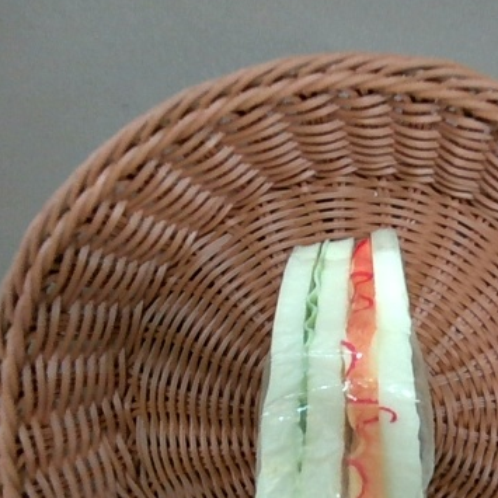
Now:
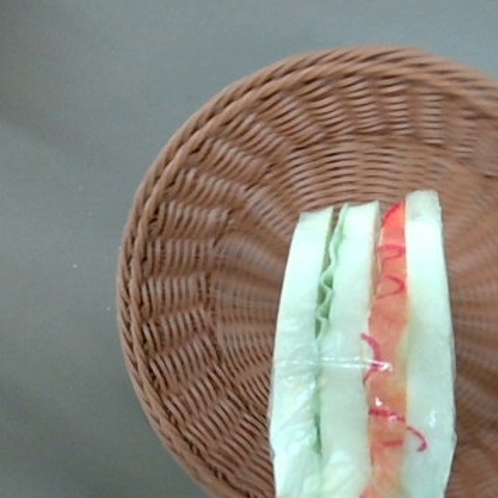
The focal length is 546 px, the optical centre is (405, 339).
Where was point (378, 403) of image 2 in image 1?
moved
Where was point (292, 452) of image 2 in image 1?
moved
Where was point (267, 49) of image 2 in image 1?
[242, 56]
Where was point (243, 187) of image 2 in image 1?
[193, 234]
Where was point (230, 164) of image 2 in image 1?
[179, 201]
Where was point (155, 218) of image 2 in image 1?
[55, 269]
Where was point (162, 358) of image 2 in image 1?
[45, 475]
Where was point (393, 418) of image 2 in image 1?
moved
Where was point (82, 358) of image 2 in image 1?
out of view
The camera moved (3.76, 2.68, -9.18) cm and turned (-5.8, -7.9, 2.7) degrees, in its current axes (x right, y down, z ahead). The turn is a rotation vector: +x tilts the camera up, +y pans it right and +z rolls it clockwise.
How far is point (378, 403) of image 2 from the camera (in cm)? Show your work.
In image 1: it moved, so can't triangulate
Depth by eye: about 13.2 cm
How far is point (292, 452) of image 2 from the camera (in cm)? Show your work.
In image 1: it moved, so can't triangulate
Depth by eye: about 12.9 cm
